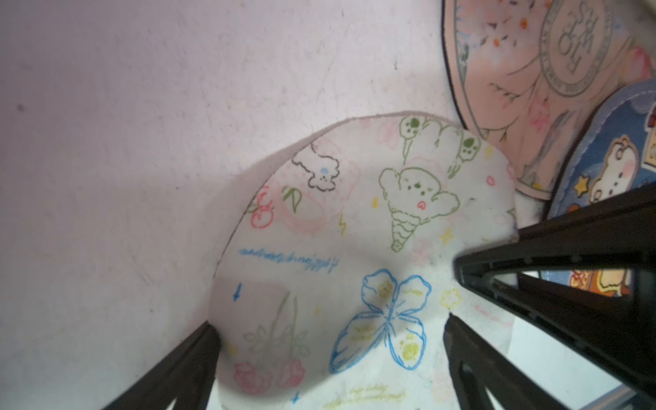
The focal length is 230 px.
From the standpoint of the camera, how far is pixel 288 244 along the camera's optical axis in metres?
0.095

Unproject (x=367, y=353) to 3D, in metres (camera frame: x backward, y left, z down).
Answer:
(-0.110, -0.018, 0.069)

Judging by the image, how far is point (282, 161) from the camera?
0.315ft

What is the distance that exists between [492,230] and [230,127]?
13.3cm

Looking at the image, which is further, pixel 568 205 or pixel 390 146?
pixel 568 205

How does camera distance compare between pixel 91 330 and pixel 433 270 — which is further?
pixel 433 270

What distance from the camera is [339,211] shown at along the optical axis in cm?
10.0

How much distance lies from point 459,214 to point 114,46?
0.154 meters

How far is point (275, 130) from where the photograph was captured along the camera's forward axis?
9.4 centimetres

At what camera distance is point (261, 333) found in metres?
0.095

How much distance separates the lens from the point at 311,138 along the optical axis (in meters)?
0.098

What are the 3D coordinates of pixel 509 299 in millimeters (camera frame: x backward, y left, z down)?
(-107, -85, 43)

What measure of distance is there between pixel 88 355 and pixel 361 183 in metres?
0.121

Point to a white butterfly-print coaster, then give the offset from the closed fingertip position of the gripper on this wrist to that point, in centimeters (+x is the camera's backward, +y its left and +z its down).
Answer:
(355,230), offset (-0.7, -1.2, -3.8)

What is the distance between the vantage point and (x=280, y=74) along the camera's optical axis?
0.302ft

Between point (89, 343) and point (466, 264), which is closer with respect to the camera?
point (89, 343)

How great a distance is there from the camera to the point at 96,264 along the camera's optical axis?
82 millimetres

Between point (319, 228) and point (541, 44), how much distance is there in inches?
6.06
